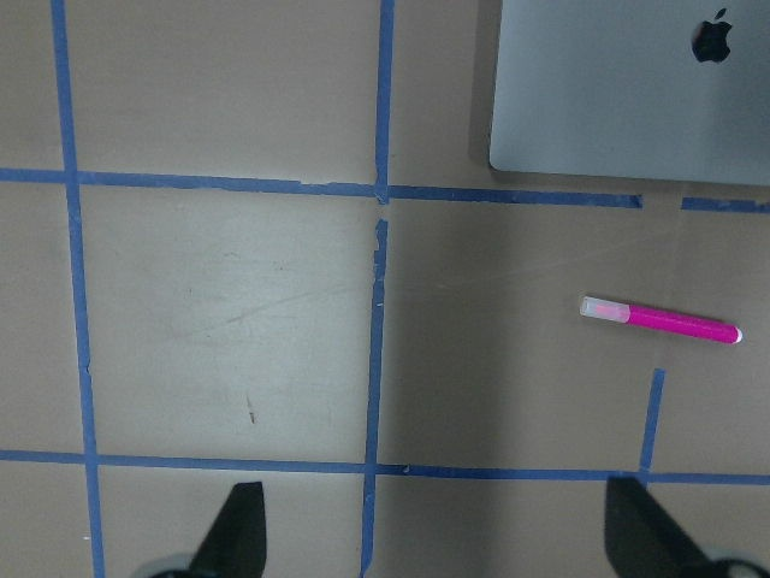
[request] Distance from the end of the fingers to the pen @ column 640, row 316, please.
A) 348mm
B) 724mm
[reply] A
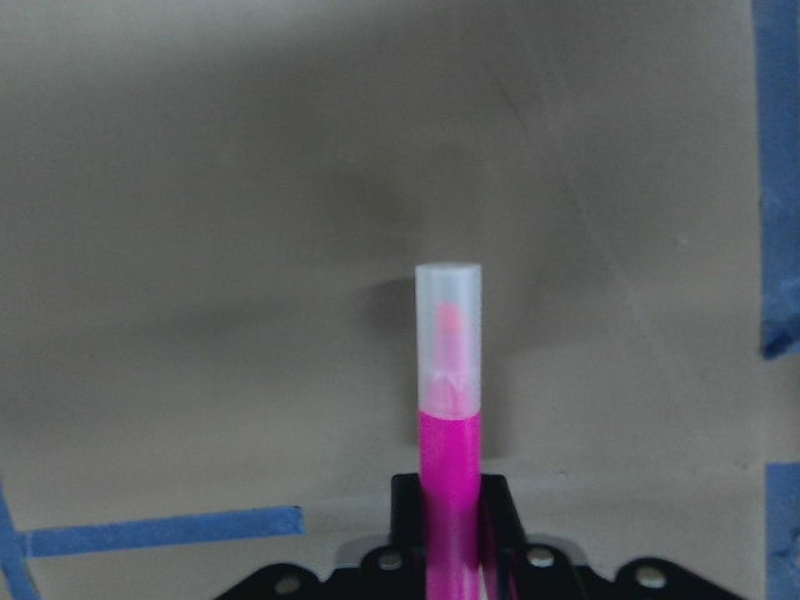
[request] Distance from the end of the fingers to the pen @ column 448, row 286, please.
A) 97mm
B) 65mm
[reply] B
